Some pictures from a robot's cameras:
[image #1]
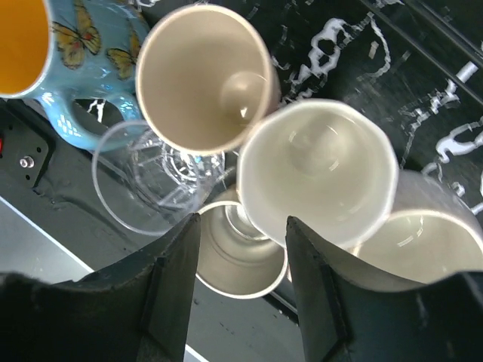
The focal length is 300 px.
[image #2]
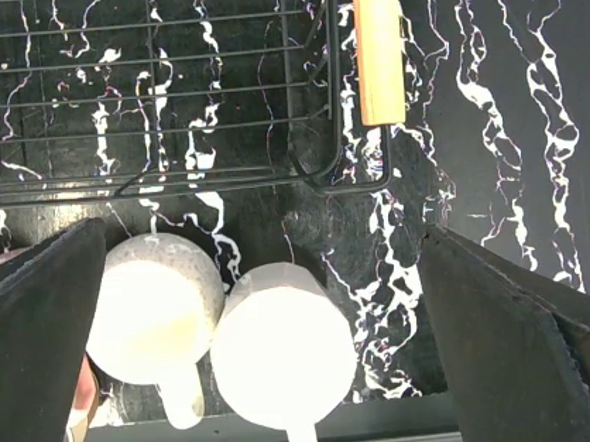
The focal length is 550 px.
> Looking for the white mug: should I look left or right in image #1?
Right.
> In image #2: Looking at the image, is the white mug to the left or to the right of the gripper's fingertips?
Left.
